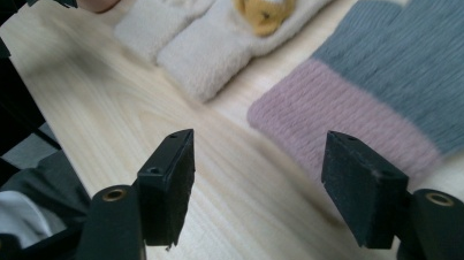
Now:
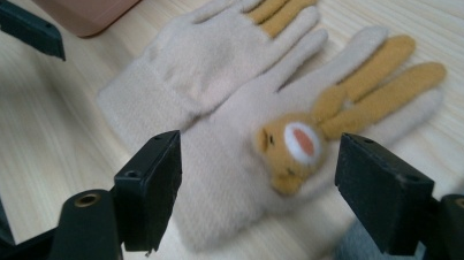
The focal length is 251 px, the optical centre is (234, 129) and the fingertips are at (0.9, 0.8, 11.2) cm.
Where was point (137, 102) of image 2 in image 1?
[144, 22]
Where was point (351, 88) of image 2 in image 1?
out of view
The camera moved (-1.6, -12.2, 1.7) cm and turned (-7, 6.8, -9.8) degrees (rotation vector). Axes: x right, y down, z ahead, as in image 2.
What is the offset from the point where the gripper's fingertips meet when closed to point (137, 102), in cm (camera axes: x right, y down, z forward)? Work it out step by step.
In image 1: (144, 22)
Lens distortion: small
Without the rotation = (144, 22) rotated by (7, -6.8, 9.8) degrees = (126, -41)
Parallax in y = -41 - 102 = -143 px
Pixels from centre = -41 - 129 = -170 px
Depth = (focal length * move down - pixels from centre * move ahead) / parallax = (251 * (-12.2) - (-170) * 1.7) / (-143) = (-3062.2 - (-289)) / (-143) = -2773.2 / (-143) = 19.4 cm
Right of the camera = (x - centre x) * depth / focal length = (137 - 234) * 19.4 / 251 = -7.5 cm
Down from the camera = (y - centre y) * depth / focal length = (102 - 129) * 19.4 / 251 = -2.1 cm
From the fingertips = (right, down, depth) - fingertips = (-7.5, -2.1, 19.4) - (0.9, 0.8, 11.2) = (-8.4, -2.9, 8.2) cm
Between the fingers? no
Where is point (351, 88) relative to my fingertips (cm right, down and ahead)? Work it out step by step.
In image 1: out of view, so can't triangulate
Depth ~ 16.5 cm
Right of the camera ~ 7.8 cm
Down from the camera ~ -2.8 cm
From the fingertips = (right, down, depth) - fingertips = (7.8, -2.8, 16.5) - (0.9, 0.8, 11.2) = (6.9, -3.6, 5.3) cm
Between the fingers? no
